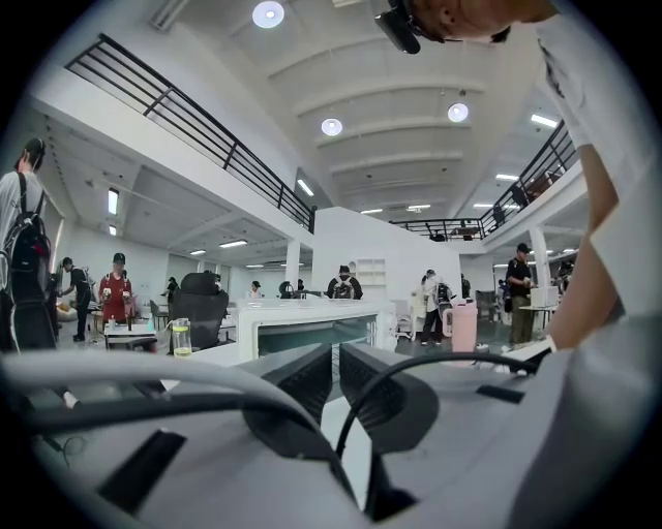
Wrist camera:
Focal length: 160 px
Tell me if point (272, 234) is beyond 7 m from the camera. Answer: No
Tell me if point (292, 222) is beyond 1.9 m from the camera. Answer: Yes
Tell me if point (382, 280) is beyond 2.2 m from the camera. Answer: Yes
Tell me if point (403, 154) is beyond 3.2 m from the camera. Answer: Yes
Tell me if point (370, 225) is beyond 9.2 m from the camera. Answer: No
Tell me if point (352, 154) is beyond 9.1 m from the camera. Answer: No
